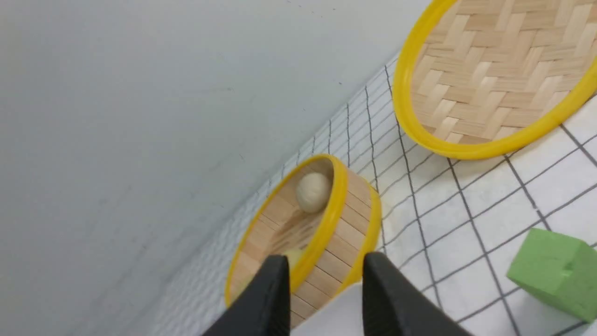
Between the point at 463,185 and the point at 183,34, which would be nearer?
the point at 463,185

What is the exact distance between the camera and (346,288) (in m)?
0.429

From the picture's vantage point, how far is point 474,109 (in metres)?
0.412

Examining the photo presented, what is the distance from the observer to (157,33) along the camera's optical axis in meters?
0.761

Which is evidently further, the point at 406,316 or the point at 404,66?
the point at 404,66

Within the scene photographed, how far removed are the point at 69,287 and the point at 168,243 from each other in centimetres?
37.2

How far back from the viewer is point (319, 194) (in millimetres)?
527

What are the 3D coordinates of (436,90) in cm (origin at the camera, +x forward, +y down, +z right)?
(45.5, -9.1, 13.8)

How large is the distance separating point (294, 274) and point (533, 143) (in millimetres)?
241

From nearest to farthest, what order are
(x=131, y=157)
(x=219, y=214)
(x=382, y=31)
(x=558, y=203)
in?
1. (x=558, y=203)
2. (x=382, y=31)
3. (x=131, y=157)
4. (x=219, y=214)

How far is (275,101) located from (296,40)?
5.06 inches

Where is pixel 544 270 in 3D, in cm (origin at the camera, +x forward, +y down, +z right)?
(23.0, 5.1, 12.8)

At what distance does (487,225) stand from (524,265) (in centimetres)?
9.5

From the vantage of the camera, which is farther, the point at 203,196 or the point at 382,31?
the point at 203,196

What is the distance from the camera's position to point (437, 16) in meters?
0.480

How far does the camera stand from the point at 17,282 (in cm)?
119.7

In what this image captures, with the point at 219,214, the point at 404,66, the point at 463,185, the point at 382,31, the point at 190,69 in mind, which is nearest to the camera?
the point at 463,185

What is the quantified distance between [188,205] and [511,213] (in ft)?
2.640

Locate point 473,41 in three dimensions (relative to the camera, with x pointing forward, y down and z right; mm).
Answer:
(444, -140, 173)

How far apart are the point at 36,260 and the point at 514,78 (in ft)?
3.994

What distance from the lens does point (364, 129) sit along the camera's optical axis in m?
0.656

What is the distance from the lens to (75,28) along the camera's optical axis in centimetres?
76.4

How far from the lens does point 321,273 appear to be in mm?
419
